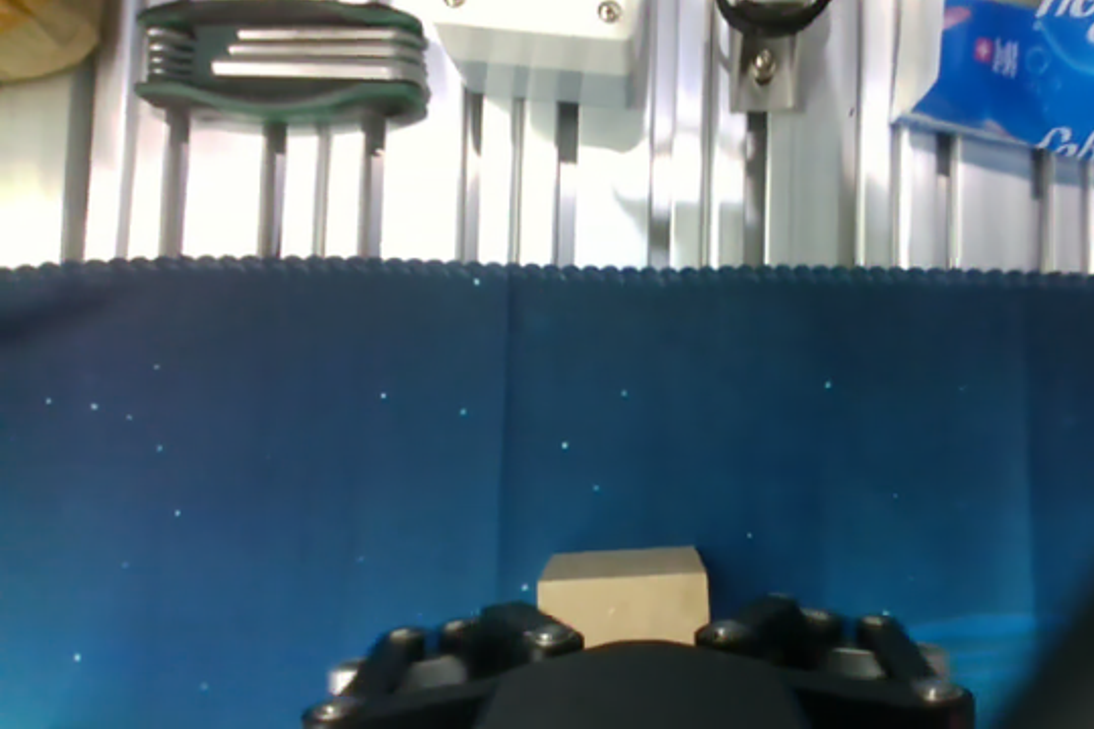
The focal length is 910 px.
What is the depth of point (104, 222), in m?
0.375
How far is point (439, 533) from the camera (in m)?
0.372
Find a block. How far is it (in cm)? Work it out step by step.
Location: (630, 595)
Edge pixels: (538, 601), (706, 594)
Span in the image = √((706 − 538)² + (601 − 594)²) = 168 px
Real span ≈ 5.8 cm
Depth = focal length × real span / span in the image = 910 × 5.8 / 168 = 31.4 cm
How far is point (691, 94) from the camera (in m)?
0.388
